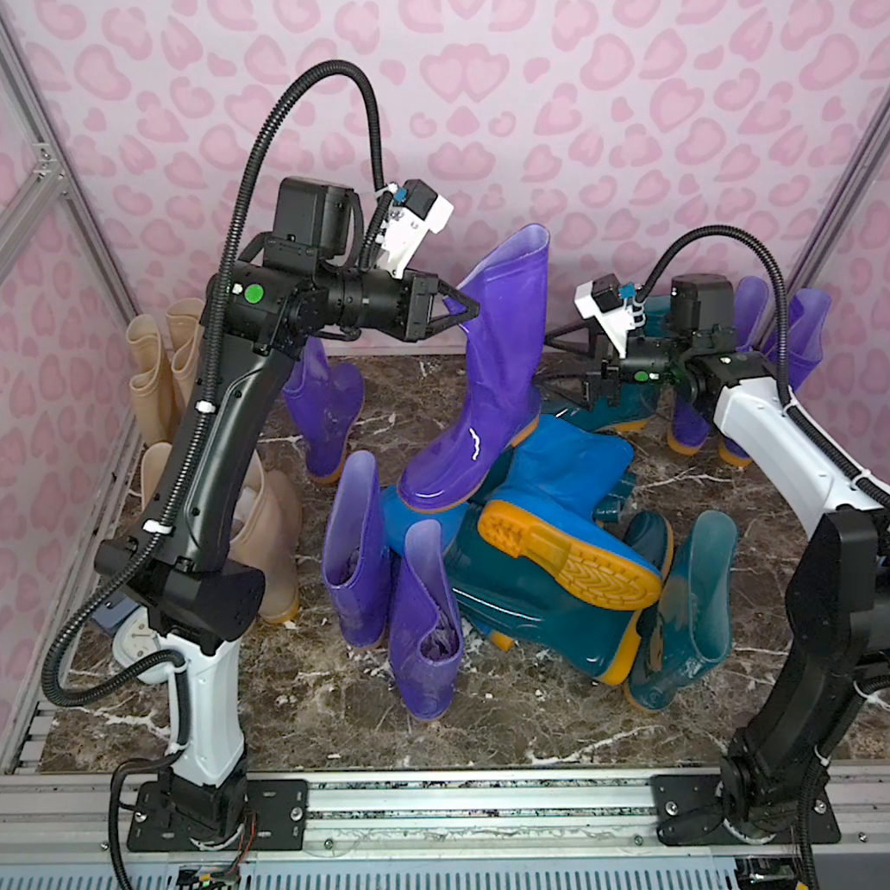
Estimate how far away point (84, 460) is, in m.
1.071
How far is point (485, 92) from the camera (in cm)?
91.3
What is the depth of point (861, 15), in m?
0.828
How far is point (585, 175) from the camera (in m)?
1.002
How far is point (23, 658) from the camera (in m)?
0.907
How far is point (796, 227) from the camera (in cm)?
106.8
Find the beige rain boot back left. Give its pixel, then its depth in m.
(152, 384), 0.838 m
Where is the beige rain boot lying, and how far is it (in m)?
(155, 456), 0.767 m
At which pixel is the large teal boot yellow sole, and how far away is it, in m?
(510, 603), 0.826 m
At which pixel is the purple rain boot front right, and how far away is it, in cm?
(423, 601), 65.0 cm
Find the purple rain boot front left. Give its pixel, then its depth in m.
(357, 568), 0.665 m
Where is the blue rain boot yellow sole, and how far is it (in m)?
(558, 476), 0.916 m
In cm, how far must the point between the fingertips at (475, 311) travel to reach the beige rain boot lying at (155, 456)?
41.5
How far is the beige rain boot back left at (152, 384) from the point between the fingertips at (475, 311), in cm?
44.4
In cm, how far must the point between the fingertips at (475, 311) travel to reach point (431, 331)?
6.5
